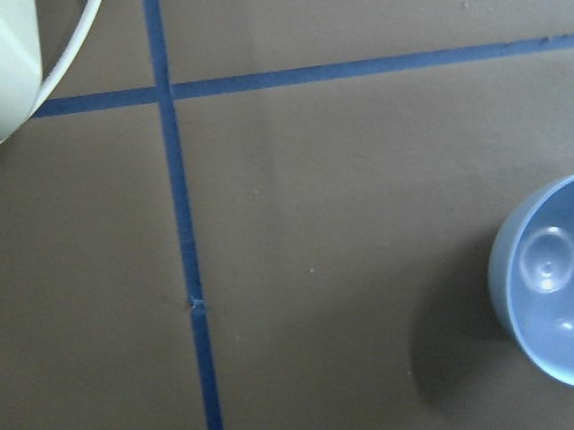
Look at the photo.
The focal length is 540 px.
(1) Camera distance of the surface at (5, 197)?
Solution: Close to 31.7cm.
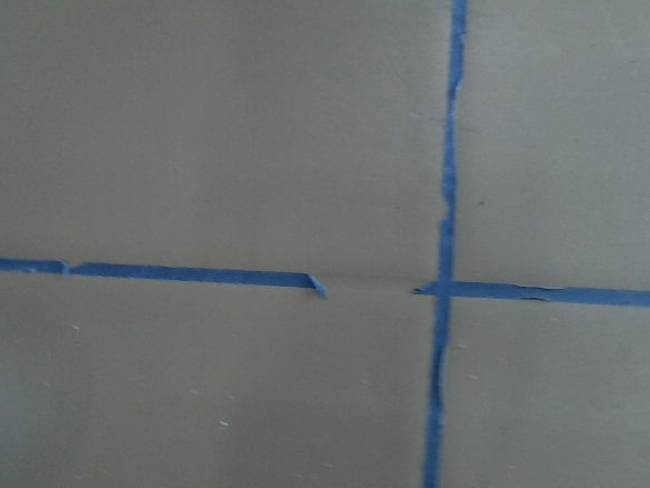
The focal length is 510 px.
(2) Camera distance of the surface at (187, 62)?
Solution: Close to 35.7cm.
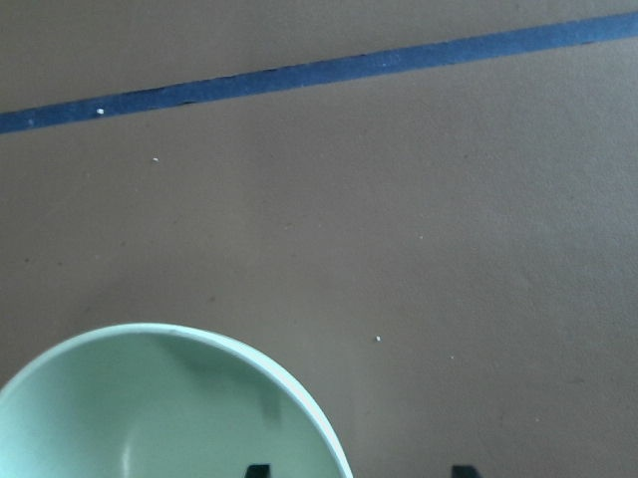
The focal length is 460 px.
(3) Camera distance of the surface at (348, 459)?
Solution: Close to 19.2cm.
